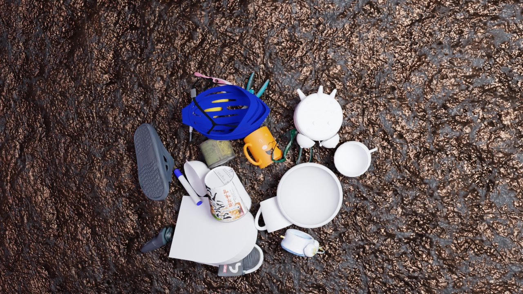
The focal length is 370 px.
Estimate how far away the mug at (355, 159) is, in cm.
99.4
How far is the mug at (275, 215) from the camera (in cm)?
107.6
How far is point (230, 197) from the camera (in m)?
0.997
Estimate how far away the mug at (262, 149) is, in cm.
106.0
